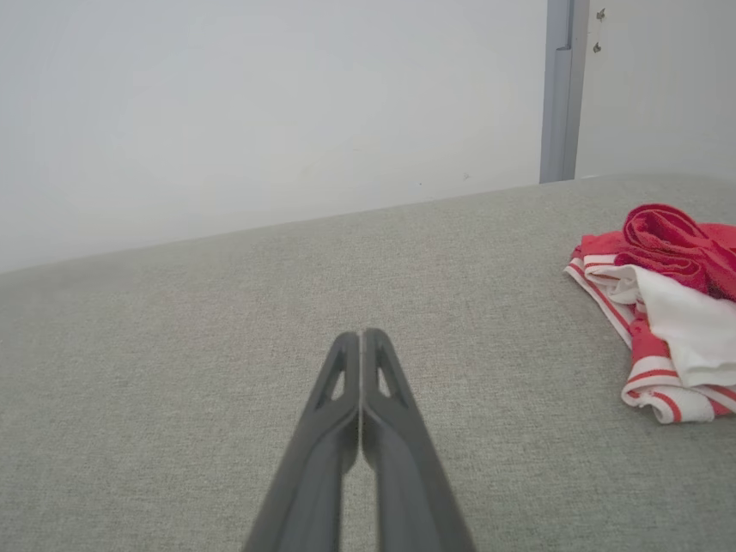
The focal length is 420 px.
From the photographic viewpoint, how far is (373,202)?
26.08 inches

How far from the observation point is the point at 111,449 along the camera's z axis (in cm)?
24.7

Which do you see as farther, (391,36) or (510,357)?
(391,36)

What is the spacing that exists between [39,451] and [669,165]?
82.5 cm

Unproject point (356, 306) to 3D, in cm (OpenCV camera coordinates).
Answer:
(-0.8, 2.3, 31.1)

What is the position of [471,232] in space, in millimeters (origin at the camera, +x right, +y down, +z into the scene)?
(92, -39, 381)

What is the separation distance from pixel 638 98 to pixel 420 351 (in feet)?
1.856

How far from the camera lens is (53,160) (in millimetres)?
619

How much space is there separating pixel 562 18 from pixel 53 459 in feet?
2.223

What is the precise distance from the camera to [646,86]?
0.587 m

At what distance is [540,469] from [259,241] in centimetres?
33.2

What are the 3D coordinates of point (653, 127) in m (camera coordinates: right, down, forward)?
(0.418, -0.217, 0.618)

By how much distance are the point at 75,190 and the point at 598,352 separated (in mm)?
743

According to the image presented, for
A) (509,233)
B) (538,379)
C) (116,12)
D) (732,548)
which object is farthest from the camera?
(116,12)

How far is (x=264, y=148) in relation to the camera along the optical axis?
61.5cm

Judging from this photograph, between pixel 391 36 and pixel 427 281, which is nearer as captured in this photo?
pixel 427 281

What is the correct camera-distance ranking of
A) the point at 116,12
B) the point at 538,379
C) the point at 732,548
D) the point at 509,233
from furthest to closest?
the point at 116,12, the point at 509,233, the point at 538,379, the point at 732,548

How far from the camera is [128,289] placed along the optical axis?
0.406 metres

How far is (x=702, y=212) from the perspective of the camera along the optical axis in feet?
1.173

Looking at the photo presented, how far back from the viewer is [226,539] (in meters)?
0.198

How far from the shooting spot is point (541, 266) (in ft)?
1.046

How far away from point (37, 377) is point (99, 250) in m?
0.461

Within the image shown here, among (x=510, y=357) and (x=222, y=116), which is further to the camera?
(x=222, y=116)
